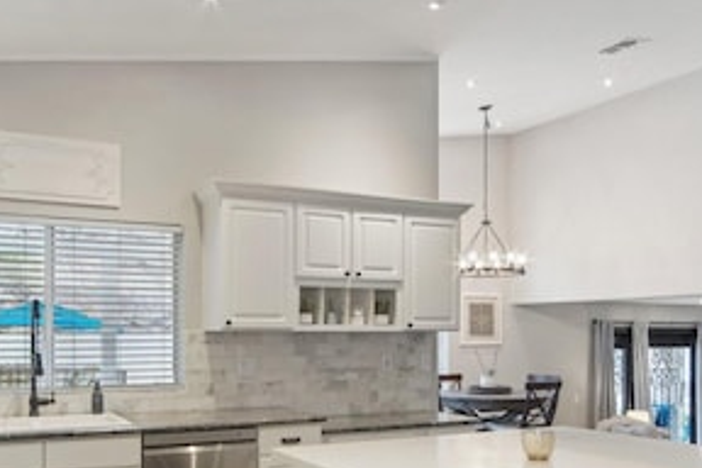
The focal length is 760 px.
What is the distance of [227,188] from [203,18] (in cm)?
92

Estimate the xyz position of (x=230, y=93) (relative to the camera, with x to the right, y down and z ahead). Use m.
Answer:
(-0.79, -0.88, 5.01)

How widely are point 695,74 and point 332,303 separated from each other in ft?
14.2

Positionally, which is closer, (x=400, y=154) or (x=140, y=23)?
(x=140, y=23)

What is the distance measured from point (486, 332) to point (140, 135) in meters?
5.55

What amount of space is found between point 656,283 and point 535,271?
1.70m

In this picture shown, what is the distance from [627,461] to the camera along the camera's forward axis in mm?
2673

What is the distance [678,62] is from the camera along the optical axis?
6.75m

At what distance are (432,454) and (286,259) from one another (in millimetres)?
2097

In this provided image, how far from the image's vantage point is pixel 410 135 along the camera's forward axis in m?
5.51

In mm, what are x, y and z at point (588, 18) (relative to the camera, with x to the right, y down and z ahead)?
(1542, -1380, 5358)

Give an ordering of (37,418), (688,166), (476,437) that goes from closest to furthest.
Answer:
(476,437), (37,418), (688,166)

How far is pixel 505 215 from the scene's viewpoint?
9339mm

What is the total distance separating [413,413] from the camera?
5.22m

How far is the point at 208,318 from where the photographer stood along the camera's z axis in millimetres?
4657

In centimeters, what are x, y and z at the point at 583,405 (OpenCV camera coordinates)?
(278, 209, 913)

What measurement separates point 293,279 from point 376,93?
5.10ft

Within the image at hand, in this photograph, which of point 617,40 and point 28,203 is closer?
point 28,203

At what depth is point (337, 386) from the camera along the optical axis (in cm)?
509

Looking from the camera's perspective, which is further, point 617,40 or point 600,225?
point 600,225

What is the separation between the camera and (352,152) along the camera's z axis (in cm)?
532

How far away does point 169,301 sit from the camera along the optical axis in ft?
15.6

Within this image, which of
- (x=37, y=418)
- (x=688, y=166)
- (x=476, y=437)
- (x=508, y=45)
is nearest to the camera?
(x=476, y=437)
